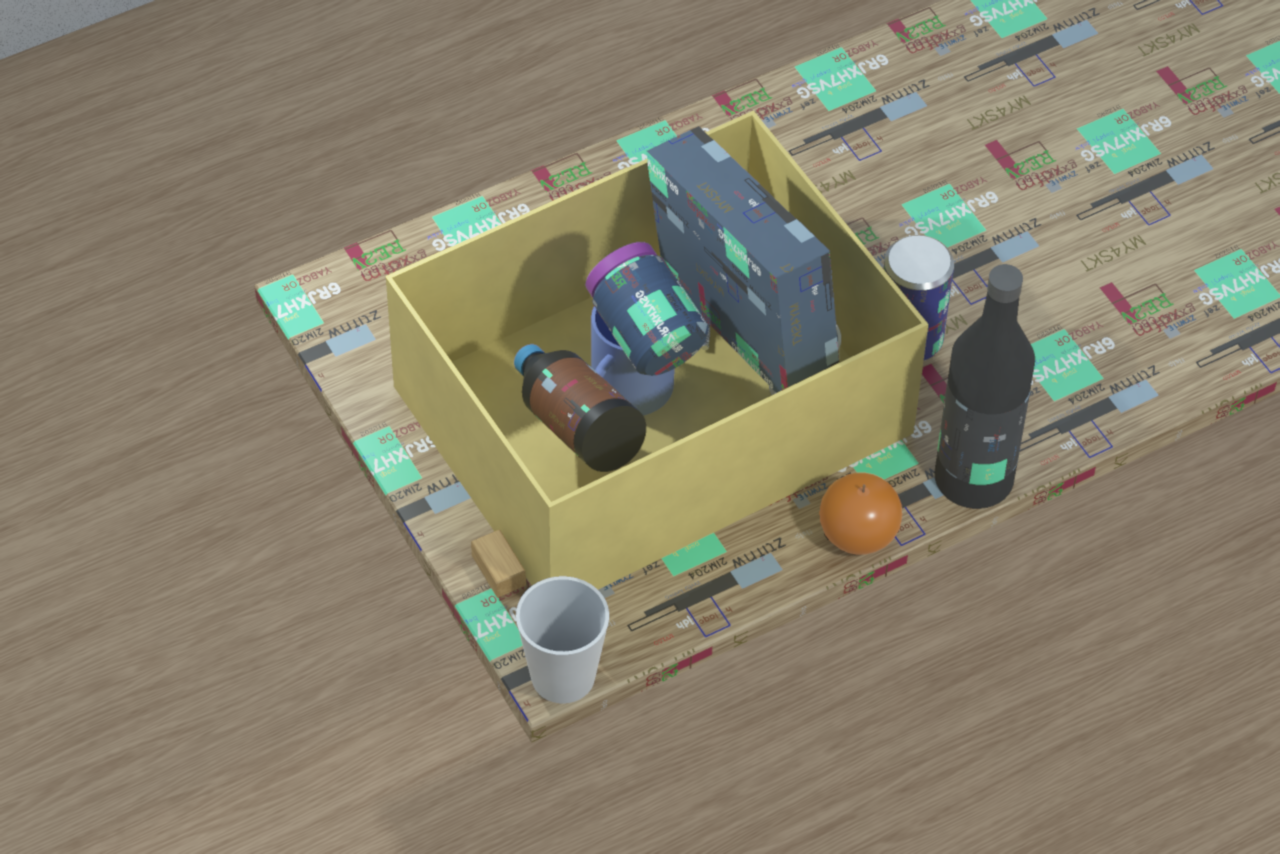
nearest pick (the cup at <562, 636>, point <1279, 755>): cup at <562, 636>
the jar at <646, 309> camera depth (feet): 10.3
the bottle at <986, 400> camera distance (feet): 10.2
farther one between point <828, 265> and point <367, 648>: point <367, 648>
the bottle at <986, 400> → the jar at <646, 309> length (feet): 1.0
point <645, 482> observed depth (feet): 10.1
